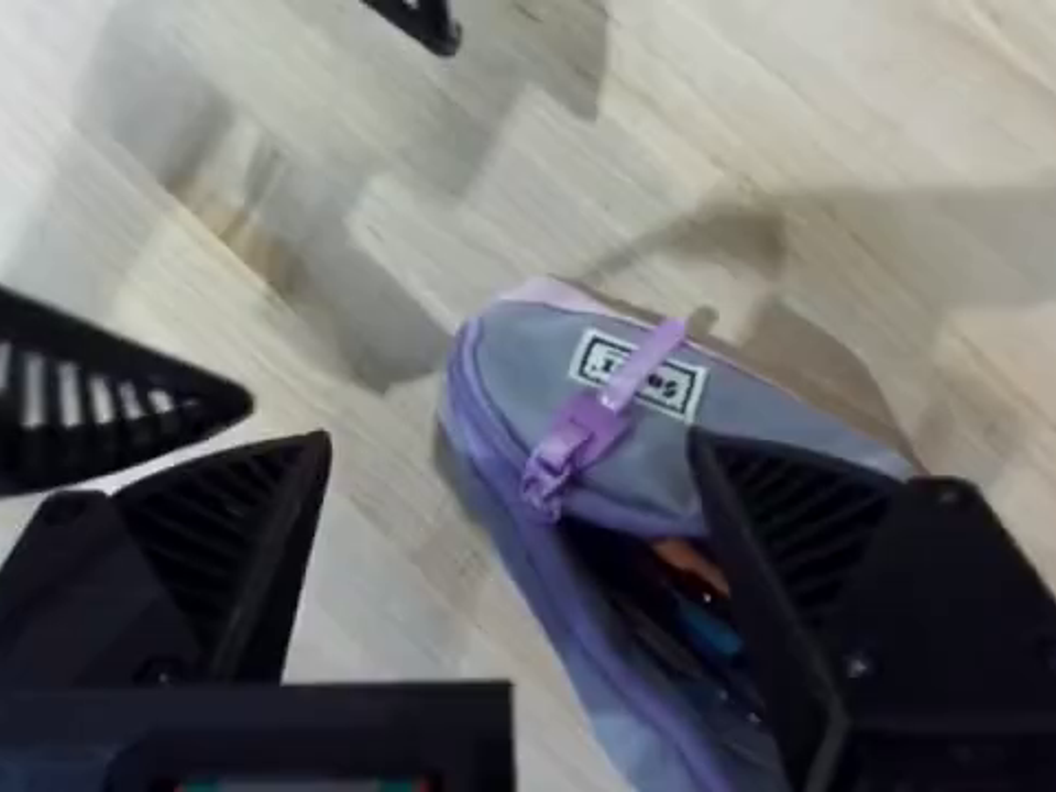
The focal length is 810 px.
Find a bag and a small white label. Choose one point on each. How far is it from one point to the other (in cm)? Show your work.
Bag: at (581, 386), depth: about 24.0 cm
Small white label: at (674, 388), depth: about 24.2 cm
Offset across the image: about 2.8 cm
Depth offset = 24.2 - 24.0 = 0.2 cm
Straight-line distance = sqrt(offset across the image^2 + depth offset^2) = sqrt(2.8^2 + 0.2^2) = 2.8 cm
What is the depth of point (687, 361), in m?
0.249
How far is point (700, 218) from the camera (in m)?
0.284
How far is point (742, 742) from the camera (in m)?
0.252
